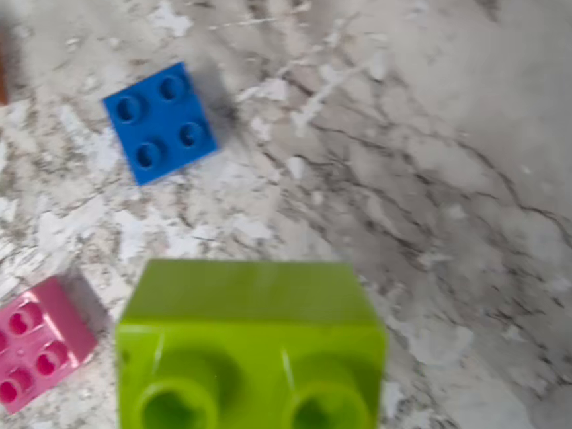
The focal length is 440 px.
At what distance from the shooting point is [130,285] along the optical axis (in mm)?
171

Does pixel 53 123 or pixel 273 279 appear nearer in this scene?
pixel 273 279

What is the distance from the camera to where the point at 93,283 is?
16.9 centimetres

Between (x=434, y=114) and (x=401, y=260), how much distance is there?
0.055 metres

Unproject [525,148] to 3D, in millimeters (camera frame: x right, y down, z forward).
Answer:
(92, -25, 187)

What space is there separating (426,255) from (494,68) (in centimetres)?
7.3

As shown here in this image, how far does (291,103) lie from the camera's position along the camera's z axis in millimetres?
174

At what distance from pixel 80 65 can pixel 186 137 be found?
0.056 meters

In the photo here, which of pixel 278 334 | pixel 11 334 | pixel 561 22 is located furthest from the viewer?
pixel 561 22

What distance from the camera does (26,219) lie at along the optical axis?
164 mm

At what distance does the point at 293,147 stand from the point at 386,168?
0.122 feet

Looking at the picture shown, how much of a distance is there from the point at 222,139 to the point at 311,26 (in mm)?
53

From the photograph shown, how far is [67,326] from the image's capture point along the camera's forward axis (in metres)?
0.157

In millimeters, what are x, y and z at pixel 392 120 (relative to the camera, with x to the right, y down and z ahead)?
(40, -35, 180)

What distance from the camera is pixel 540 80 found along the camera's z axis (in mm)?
186

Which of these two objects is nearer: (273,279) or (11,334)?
(273,279)

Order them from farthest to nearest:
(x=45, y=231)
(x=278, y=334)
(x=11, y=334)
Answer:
(x=45, y=231), (x=11, y=334), (x=278, y=334)

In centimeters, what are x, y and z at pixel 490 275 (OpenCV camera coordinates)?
(7.9, 2.2, 18.9)

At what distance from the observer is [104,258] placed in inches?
6.66

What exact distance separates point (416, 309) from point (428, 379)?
0.027m

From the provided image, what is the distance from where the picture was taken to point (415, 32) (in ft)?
0.585

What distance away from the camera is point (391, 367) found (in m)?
0.186

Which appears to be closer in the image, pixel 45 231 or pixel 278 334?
pixel 278 334
